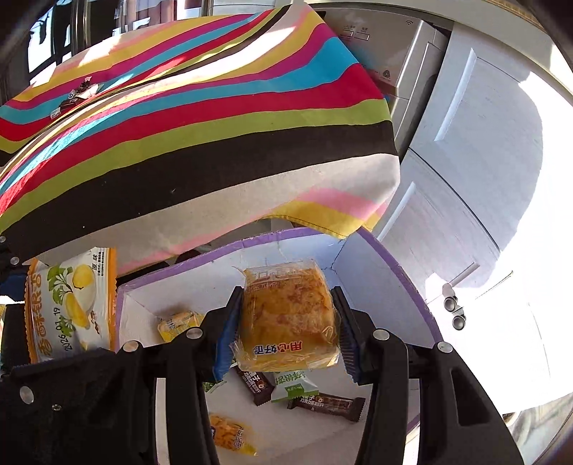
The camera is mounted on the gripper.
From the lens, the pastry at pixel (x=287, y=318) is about 9 cm away.
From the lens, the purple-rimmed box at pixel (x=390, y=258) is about 24 cm away.
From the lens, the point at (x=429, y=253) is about 33 cm away.
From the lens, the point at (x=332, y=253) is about 31 cm away.
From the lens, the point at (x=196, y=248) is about 21 cm away.
